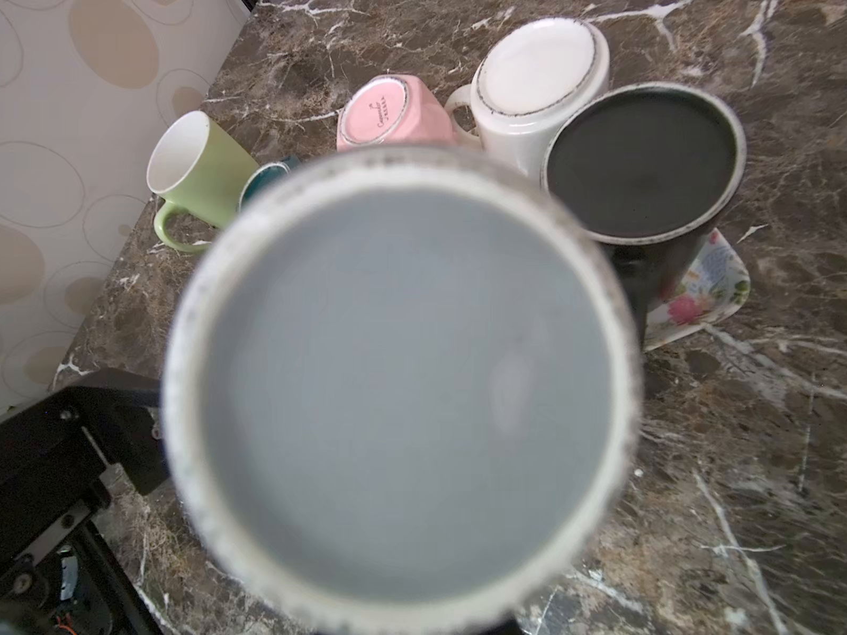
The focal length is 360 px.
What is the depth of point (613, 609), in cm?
19.3
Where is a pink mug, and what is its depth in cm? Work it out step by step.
Position in the image: (394, 111)
Edges: (340, 114), (443, 108)
Span in pixels = sqrt((443 - 340)^2 + (114 - 108)^2) = 103 px
Real span ≈ 6.4 cm
Depth = focal length * real span / span in pixels = 360 * 6.4 / 103 = 22.4 cm
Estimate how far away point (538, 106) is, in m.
0.205
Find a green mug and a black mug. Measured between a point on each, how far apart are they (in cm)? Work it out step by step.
Green mug: pixel (199, 173), depth ≈ 31.0 cm
Black mug: pixel (644, 162), depth ≈ 15.8 cm
Offset in the image plane ≈ 29.7 cm
Depth offset = 31.0 - 15.8 = 15.2 cm
Distance = sqrt(offset in the image plane^2 + depth offset^2) = sqrt(29.7^2 + 15.2^2) = 33.4 cm
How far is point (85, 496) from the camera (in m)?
0.181
